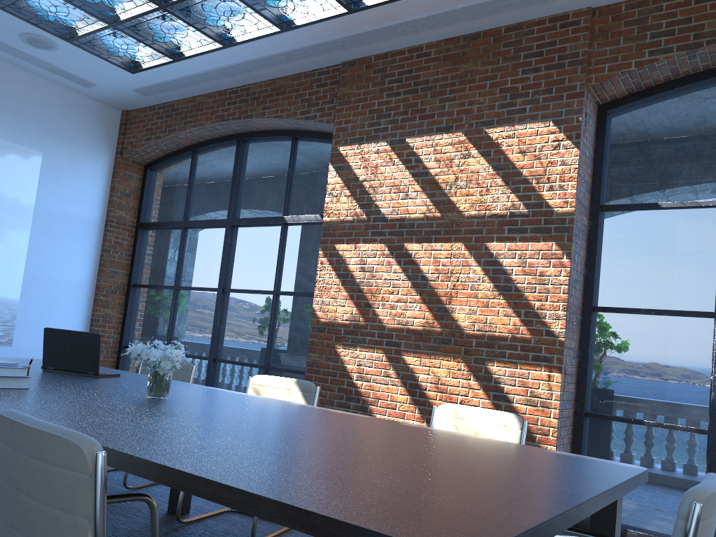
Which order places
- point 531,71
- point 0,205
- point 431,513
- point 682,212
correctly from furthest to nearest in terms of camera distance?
point 0,205
point 531,71
point 682,212
point 431,513

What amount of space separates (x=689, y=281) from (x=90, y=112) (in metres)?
7.17

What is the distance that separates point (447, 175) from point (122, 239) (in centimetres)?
494

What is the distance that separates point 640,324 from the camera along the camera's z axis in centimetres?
474

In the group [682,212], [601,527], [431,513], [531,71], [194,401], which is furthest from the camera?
[531,71]

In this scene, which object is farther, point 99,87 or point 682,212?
point 99,87

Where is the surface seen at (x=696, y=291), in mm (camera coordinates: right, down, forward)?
(2489, -15, 4552)

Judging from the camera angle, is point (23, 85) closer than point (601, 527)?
No

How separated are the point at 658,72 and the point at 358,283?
2.94 m

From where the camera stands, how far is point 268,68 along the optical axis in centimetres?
653

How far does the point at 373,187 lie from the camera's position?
577 centimetres

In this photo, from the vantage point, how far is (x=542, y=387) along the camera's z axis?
4618 millimetres

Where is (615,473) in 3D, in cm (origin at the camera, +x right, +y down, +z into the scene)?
(97, 68, 234)

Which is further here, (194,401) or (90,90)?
(90,90)

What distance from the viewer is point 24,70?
730cm

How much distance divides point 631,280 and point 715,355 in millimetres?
1210

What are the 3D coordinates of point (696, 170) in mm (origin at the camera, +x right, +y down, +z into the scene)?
(2544, -925, 4662)

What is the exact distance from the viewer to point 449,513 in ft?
4.79

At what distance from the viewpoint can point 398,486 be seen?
66.9 inches

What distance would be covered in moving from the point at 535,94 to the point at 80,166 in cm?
577

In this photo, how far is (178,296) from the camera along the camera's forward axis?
7.89 metres

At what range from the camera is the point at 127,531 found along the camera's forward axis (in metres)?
3.52

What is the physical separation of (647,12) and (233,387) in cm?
540
